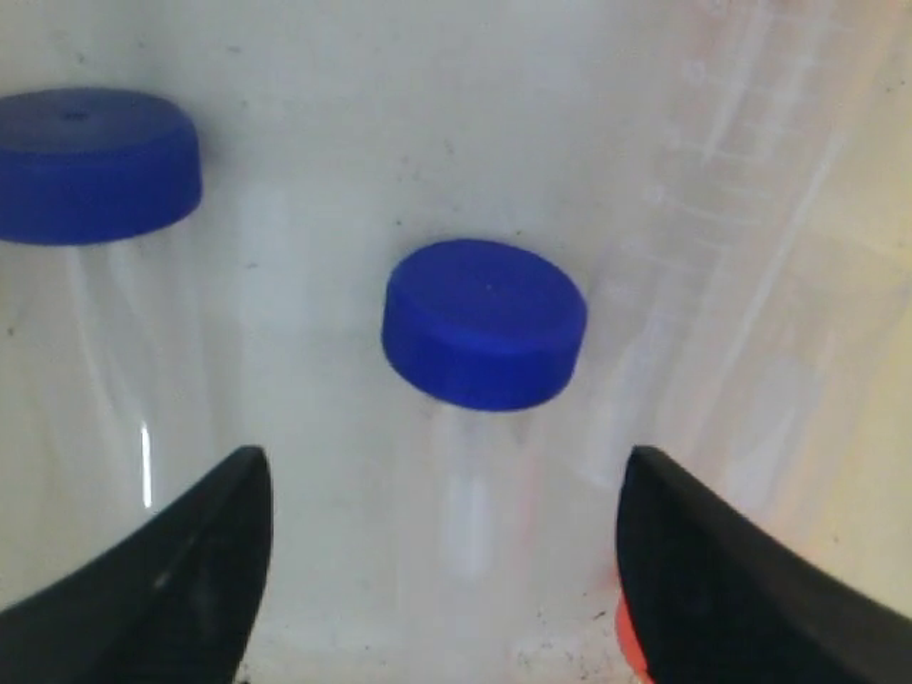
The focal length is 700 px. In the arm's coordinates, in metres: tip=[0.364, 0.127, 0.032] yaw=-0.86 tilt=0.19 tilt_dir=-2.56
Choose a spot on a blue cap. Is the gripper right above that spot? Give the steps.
Blue cap: pixel (482, 317)
Spot straight below the gripper: (454, 387)
Error right in the image ≈ 0.003 m
Error up in the image ≈ 0.031 m
Image right, in the arm's axes = (cos(yaw), sin(yaw)) = (cos(-0.86), sin(-0.86)) = (0.652, -0.758)
Image up, in the arm's axes = (-sin(yaw), cos(yaw)) = (0.758, 0.652)
Move = error right × image right + error up × image up = 0.003 × (0.652, -0.758) + 0.031 × (0.758, 0.652) = (0.025, 0.018) m
New position = tip + move = (0.364, 0.127) + (0.025, 0.018) = (0.389, 0.145) m
Distance to move = √(0.025² + 0.018²) = 0.031 m
Lined up (within 0.02 m)? 0.031 ≥ 0.02, so no
